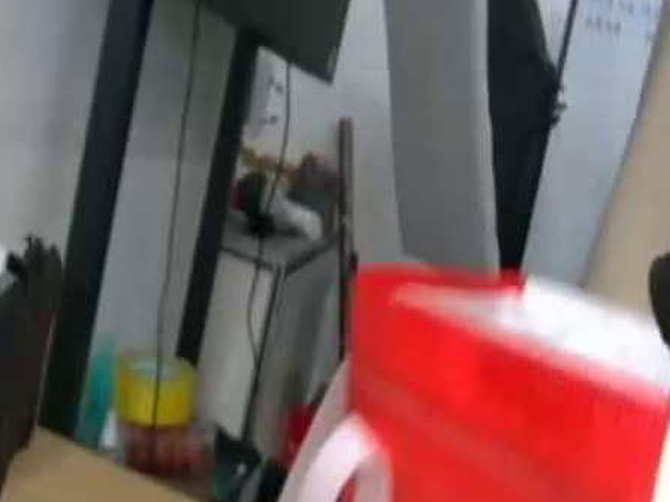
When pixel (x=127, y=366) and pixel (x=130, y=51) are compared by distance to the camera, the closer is pixel (x=130, y=51).
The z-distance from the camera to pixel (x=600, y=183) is two hundred thirty centimetres.
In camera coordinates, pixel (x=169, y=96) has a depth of one hundred fourteen centimetres.
